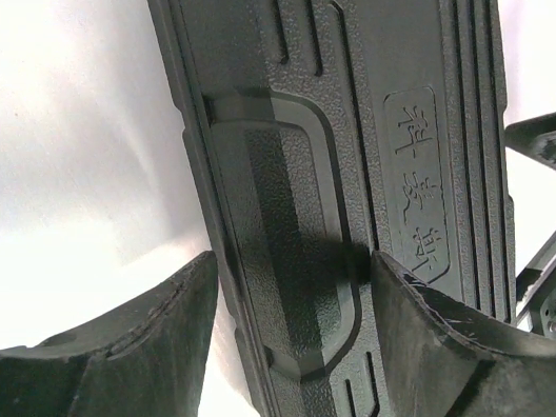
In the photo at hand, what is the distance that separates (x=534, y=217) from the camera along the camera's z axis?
0.344 metres

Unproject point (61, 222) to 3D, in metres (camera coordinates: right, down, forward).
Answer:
(-0.079, 0.005, 0.153)

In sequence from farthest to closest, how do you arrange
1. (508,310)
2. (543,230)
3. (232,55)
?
(543,230), (508,310), (232,55)

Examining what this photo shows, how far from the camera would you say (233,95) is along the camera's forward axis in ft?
0.411

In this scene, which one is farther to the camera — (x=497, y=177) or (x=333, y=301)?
(x=497, y=177)

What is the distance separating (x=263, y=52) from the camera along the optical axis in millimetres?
116

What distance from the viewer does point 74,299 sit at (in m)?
0.157

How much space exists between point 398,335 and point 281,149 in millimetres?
62

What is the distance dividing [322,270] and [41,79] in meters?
0.117

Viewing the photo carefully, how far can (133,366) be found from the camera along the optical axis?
7.4 centimetres

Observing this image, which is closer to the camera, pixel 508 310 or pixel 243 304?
pixel 243 304

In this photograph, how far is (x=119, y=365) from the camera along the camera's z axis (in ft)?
0.226

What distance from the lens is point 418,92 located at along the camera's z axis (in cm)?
15.3

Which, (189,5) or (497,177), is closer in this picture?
(189,5)

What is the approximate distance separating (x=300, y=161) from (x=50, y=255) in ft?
0.322

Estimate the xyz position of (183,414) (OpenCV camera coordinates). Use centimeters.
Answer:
(-2.4, 5.3, 10.6)

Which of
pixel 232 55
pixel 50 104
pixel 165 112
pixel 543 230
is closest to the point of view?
pixel 232 55

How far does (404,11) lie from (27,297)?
0.556ft

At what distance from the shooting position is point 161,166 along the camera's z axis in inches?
6.69

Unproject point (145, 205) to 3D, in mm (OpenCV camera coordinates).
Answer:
(-53, -1, 168)

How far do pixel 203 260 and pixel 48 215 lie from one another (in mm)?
62

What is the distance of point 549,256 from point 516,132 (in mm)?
173

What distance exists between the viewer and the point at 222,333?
192 mm
